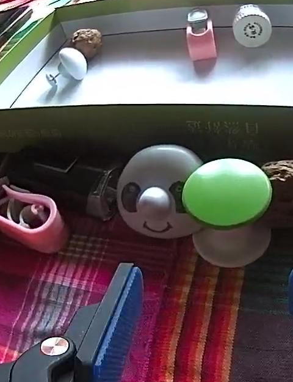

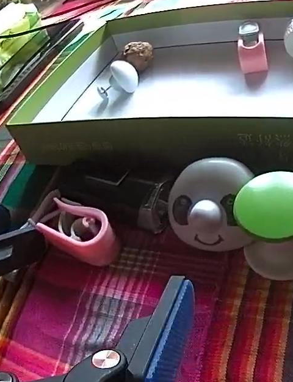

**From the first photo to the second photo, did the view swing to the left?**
yes

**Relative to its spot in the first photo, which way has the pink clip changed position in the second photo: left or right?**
right

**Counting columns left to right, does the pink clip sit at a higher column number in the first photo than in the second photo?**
no

